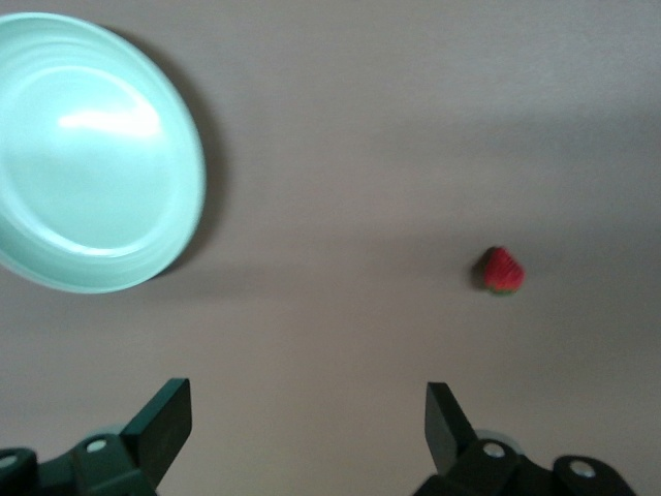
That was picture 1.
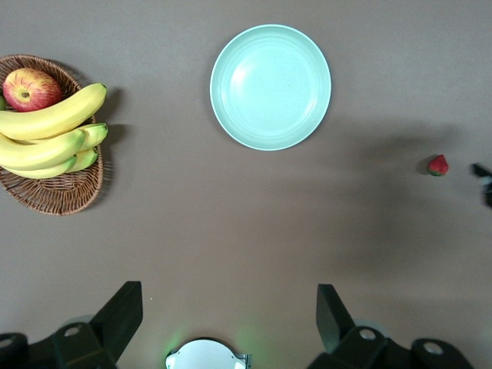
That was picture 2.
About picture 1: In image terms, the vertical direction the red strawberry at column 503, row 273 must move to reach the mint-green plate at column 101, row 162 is up.
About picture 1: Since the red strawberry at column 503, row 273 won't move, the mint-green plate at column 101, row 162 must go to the right in the image to meet it.
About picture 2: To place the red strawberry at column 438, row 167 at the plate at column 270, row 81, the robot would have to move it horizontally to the left in the image.
